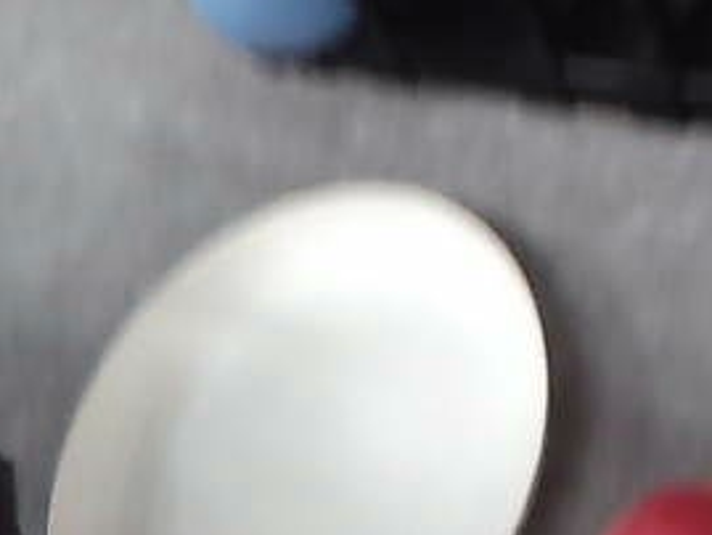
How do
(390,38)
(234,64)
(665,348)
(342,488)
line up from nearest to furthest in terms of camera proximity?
(665,348)
(342,488)
(390,38)
(234,64)

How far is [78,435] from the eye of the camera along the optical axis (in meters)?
0.477

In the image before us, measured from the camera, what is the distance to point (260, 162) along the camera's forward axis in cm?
54.2

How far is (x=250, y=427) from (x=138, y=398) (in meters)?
0.050

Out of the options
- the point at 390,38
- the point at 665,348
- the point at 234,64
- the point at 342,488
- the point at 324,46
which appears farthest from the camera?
the point at 234,64

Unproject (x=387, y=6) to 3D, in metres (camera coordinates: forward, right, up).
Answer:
(0.487, 0.013, 0.107)

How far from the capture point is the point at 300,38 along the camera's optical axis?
1.585 ft

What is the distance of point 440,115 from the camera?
497mm

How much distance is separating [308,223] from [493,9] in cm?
12.5

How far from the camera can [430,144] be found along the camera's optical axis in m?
0.491

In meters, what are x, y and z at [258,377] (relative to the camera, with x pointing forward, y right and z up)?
(0.475, -0.038, -0.043)

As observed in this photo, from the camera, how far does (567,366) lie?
1.324 ft

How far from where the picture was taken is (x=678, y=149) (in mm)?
423

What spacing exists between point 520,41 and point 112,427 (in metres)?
0.224

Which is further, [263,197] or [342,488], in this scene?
[263,197]

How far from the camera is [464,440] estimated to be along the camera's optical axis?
408mm

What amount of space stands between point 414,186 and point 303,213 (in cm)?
4.7

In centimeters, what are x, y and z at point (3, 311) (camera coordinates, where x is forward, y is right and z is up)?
(58.2, -16.5, -2.0)

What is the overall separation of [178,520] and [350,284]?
10.8cm

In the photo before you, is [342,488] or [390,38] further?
[390,38]

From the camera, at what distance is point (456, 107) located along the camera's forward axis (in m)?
0.494

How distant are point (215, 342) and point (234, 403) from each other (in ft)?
0.097
